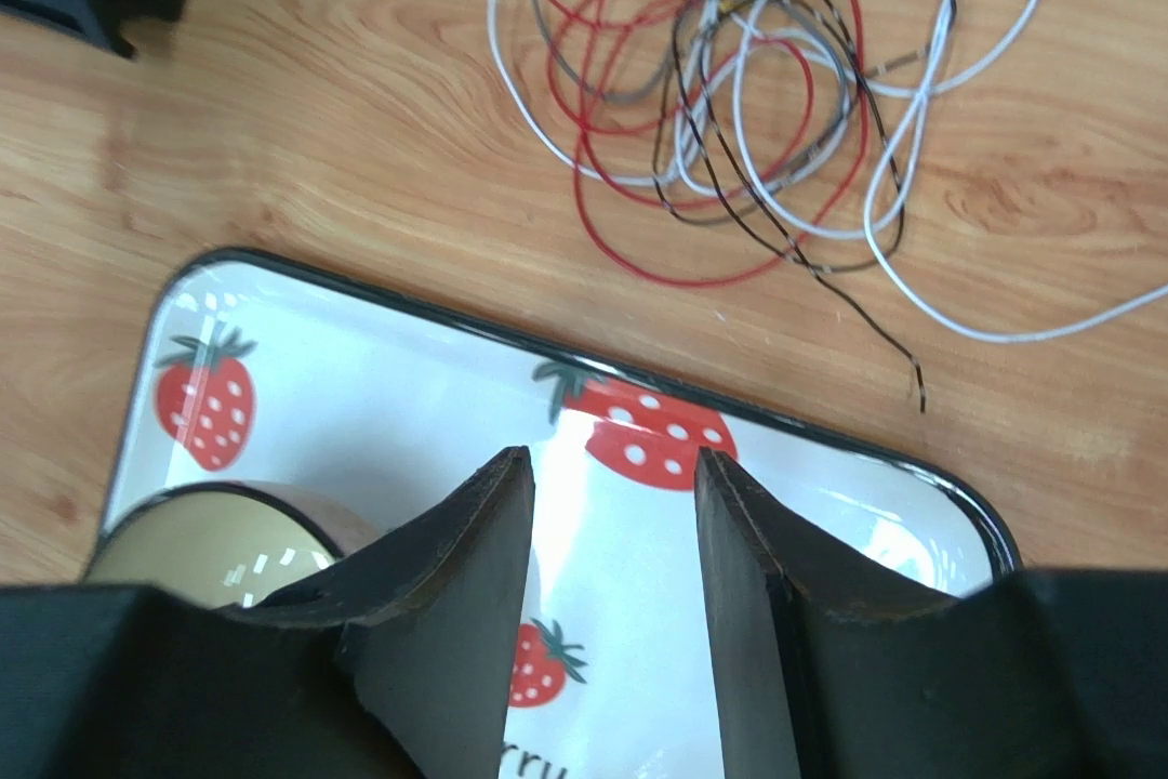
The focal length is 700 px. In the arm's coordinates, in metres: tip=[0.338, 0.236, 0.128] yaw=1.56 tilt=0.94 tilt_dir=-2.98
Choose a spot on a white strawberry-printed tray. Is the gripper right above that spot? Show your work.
White strawberry-printed tray: at (326, 387)
Spot straight below the gripper: (685, 445)
Error right in the picture ≈ -0.152 m
Error up in the picture ≈ 0.023 m
Picture right, in the arm's axes = (cos(yaw), sin(yaw)) = (cos(1.56), sin(1.56)) = (0.011, 1.000)
Picture up, in the arm's axes = (-sin(yaw), cos(yaw)) = (-1.000, 0.011)
Move = error right · picture right + error up · picture up = -0.152 · (0.011, 1.000) + 0.023 · (-1.000, 0.011) = (-0.025, -0.152) m
New position = tip + move = (0.338, 0.236) + (-0.025, -0.152) = (0.313, 0.084) m
Distance to move = √((-0.025)² + (-0.152)²) = 0.154 m
Lined up (within 0.02 m)? 0.154 ≥ 0.02, so no
